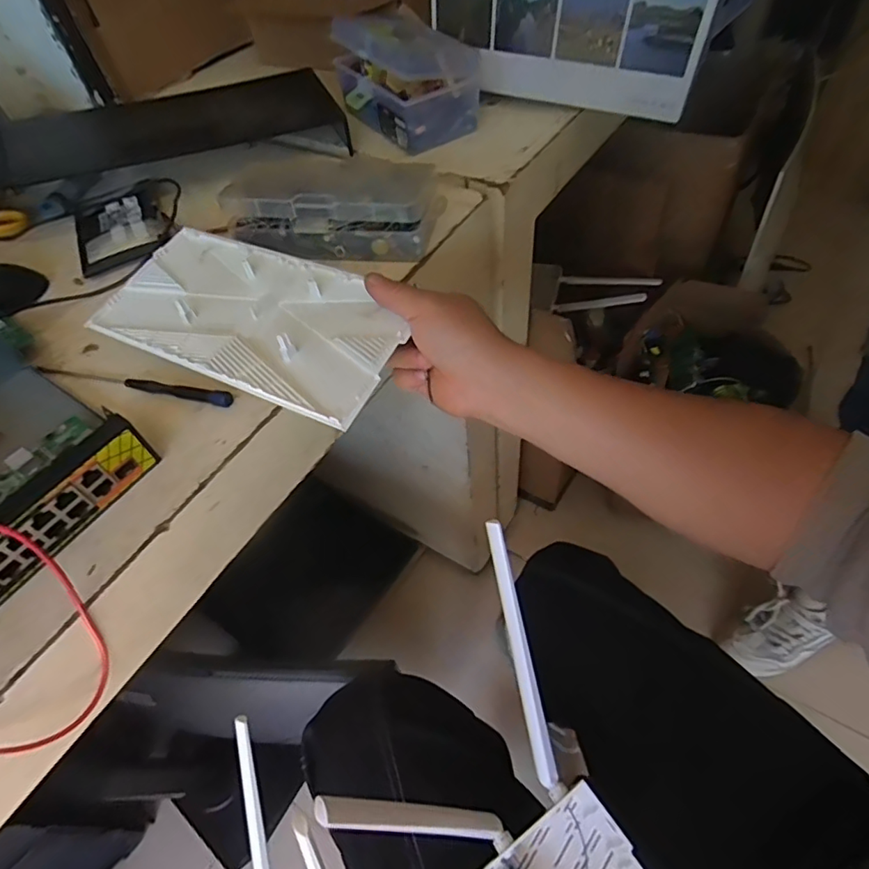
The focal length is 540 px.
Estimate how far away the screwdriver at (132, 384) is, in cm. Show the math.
Edge pixels: (37, 370), (234, 400)
Real size across the line of sight ≈ 15.4 cm
Apparent size = √((234 − 37)² + (400 − 370)²) = 199 px
Distance = focal length × real size ÷ apparent size = 540 × 15.4 ÷ 199 = 41.8 cm
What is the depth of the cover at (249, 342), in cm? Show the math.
Edge pixels: (130, 278), (381, 381)
Real size across the line of sight ≈ 20.7 cm
Apparent size = √((381 − 130)² + (381 − 278)²) = 271 px
Distance = focal length × real size ÷ apparent size = 540 × 20.7 ÷ 271 = 41.2 cm
